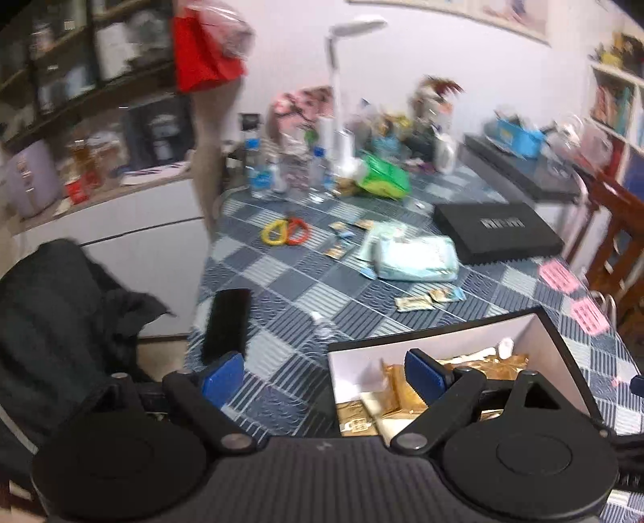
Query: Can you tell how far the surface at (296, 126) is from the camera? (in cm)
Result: 94.2 cm from the camera.
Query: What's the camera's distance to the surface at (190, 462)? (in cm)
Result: 5.1 cm from the camera.
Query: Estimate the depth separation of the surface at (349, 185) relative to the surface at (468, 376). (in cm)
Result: It's 71.6 cm farther away.
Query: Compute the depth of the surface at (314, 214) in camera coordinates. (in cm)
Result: It's 75.6 cm away.
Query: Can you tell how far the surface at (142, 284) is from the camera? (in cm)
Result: 104.0 cm.
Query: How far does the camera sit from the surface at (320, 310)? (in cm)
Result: Looks like 52.6 cm.
